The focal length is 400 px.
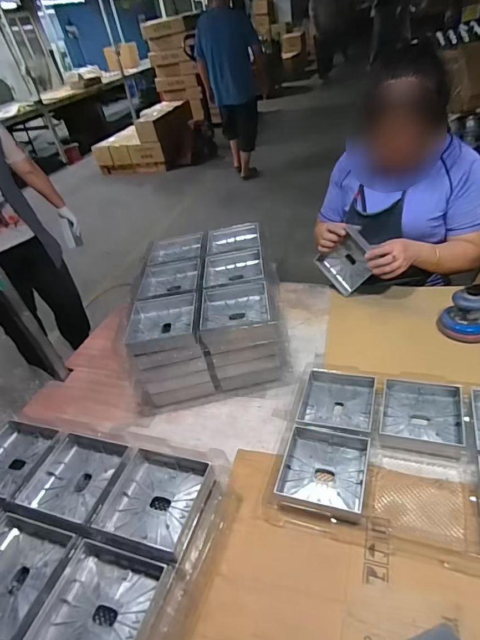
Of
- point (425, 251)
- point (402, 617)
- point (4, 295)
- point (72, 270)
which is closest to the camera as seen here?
point (402, 617)

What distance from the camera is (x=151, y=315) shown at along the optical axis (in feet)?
2.93

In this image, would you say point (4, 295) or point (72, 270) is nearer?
point (4, 295)

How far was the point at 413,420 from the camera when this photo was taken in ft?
2.39

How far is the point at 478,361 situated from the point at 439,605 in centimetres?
50.0

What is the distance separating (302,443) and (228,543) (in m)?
0.21

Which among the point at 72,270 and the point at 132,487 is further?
the point at 72,270

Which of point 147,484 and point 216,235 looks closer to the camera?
point 147,484

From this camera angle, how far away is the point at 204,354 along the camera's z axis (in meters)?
0.80

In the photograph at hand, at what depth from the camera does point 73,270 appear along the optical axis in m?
2.11

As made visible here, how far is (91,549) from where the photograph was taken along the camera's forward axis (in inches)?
22.01

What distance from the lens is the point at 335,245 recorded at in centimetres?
106.8

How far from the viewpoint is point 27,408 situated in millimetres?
956

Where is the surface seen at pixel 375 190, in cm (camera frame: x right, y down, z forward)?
(39.9, -37.8, 117.8)

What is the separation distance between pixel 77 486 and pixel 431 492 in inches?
22.66

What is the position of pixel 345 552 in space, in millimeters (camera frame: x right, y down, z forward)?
(154, 341, 568)

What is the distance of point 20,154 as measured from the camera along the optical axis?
1.75 meters

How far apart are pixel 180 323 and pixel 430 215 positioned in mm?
760

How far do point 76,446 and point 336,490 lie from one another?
463 mm

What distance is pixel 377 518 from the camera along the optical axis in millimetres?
593

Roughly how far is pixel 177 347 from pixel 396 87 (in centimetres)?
75.6

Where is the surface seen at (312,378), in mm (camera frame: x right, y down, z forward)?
(155, 124, 838)

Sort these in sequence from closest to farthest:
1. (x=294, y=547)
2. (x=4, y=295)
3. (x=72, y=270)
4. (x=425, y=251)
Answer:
(x=294, y=547) < (x=4, y=295) < (x=425, y=251) < (x=72, y=270)
